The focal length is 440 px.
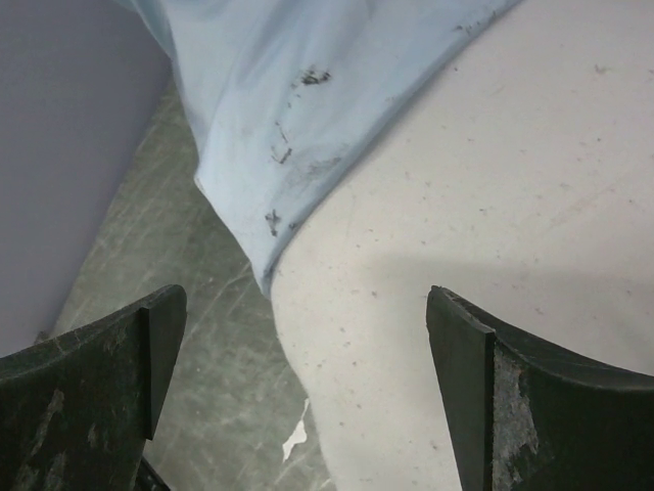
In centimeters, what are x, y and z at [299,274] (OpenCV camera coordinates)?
(-1.4, 1.5, 23.5)

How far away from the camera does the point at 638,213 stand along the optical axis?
0.513 ft

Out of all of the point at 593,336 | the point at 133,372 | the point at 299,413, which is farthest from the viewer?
the point at 299,413

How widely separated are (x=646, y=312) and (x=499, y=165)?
0.075m

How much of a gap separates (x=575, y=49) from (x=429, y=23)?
2.61 inches

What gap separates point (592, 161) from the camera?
167mm

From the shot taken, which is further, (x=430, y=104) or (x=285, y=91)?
(x=285, y=91)

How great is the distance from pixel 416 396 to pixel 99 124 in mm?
686

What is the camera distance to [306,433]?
15.26 inches

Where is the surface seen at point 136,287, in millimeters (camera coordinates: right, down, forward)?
(-263, 58, 606)

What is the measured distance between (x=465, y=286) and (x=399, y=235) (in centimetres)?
3.7

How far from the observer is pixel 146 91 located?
2.391ft

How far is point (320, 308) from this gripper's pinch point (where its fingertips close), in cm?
7.5

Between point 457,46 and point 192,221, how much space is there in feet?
1.456

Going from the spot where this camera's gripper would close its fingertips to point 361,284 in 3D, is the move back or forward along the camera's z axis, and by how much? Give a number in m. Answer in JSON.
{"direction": "forward", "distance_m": 0.058}

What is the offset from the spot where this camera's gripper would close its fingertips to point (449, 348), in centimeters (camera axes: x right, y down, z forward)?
(4.1, 1.0, -2.8)

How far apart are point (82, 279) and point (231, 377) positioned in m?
0.387

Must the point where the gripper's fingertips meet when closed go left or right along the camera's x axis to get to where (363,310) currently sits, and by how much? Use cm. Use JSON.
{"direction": "right", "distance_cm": 2.4}

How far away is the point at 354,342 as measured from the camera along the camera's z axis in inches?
8.15

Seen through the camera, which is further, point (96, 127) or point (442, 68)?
point (96, 127)

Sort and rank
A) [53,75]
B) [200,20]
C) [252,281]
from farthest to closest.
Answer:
1. [53,75]
2. [252,281]
3. [200,20]

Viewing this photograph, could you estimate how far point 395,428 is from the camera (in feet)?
0.639

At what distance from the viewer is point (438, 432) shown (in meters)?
0.185

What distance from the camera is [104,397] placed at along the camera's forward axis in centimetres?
9.3

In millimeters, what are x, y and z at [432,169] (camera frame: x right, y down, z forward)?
(47, -34, 199)

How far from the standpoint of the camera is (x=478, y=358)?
0.327 ft

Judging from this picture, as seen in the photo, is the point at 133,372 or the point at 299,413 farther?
the point at 299,413
